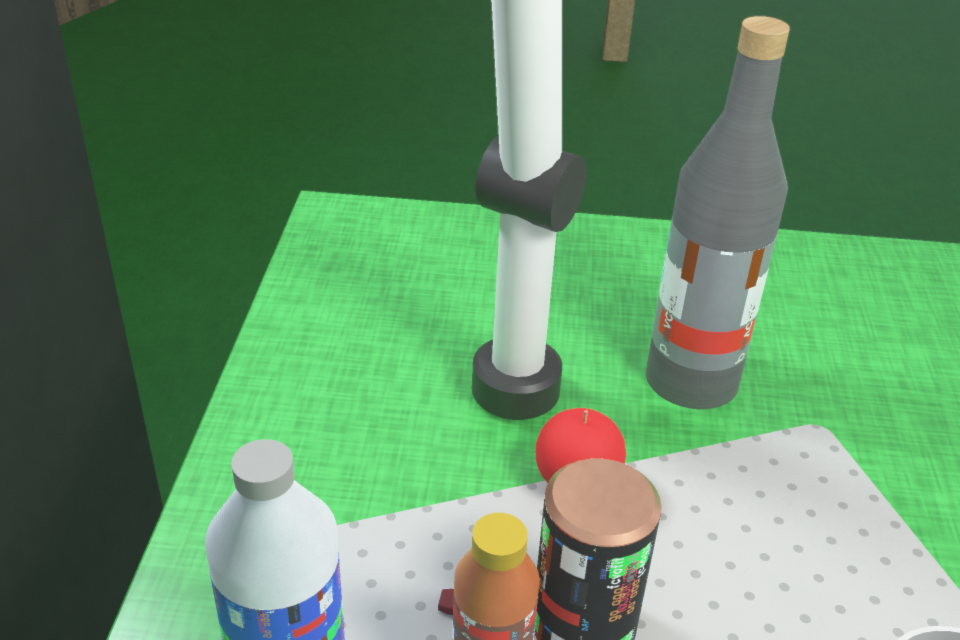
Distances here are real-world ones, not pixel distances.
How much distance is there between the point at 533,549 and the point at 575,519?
147 mm

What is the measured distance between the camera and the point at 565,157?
711mm

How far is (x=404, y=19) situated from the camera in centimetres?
346.2

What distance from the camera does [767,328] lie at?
93.2 cm

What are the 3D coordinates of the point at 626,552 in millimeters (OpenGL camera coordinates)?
(80, -127, -589)

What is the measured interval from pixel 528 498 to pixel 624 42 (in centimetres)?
266.8

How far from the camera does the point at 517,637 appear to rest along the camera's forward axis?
23.79 inches

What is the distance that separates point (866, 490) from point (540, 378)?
0.825 feet

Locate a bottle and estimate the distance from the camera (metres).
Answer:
(496,583), 0.581 metres

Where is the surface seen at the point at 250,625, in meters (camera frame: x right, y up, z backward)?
(-0.120, -0.160, -0.562)

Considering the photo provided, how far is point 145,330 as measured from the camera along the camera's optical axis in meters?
2.175

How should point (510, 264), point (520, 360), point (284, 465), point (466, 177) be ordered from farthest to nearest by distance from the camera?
point (466, 177) > point (520, 360) > point (510, 264) > point (284, 465)

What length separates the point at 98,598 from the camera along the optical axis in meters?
1.226

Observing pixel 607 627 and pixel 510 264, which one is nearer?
pixel 607 627

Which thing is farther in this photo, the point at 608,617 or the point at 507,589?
the point at 608,617

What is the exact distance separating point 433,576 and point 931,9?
3.597 metres

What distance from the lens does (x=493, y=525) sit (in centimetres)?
58.5

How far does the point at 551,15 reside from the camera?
0.624 meters
